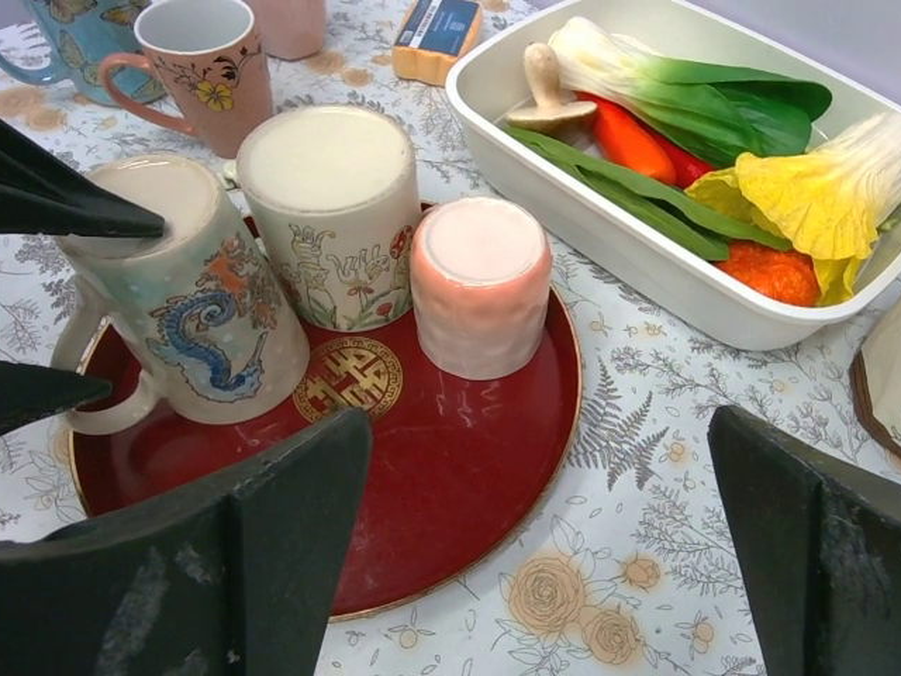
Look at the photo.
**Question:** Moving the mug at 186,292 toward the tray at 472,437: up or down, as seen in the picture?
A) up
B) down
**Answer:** B)

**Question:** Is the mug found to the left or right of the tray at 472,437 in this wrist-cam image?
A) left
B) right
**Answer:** A)

